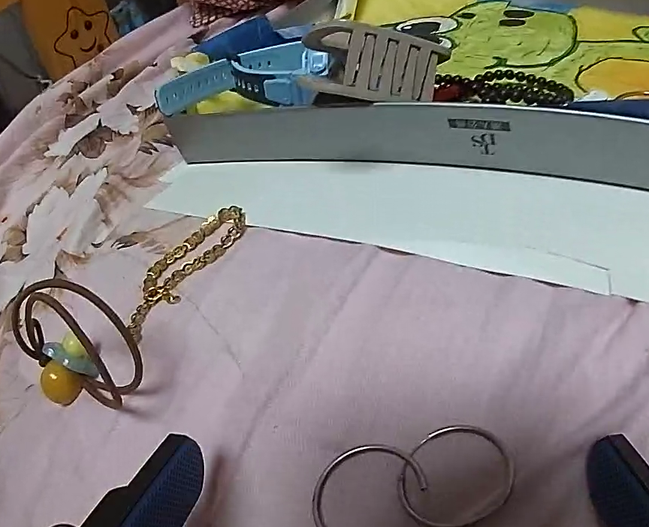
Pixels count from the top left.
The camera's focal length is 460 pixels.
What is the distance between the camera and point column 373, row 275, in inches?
6.2 in.
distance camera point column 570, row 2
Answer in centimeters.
28.7 cm.
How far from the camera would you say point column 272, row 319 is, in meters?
0.156 m.
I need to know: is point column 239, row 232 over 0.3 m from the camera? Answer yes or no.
No.
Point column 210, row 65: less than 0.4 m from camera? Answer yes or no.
Yes.
